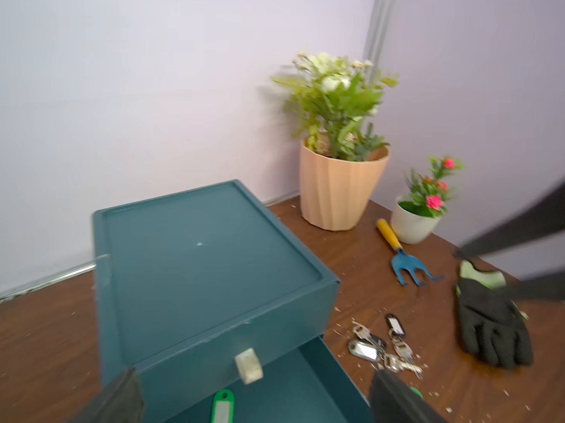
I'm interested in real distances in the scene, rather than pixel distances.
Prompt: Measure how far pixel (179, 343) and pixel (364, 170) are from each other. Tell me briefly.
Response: approx 50.3 cm

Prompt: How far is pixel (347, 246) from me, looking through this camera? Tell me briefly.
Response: About 61.7 cm from the camera.

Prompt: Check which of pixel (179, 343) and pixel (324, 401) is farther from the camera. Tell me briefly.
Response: Pixel (324, 401) sits farther back.

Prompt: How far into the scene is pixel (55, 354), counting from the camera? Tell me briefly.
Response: 34.2 cm, roughly.

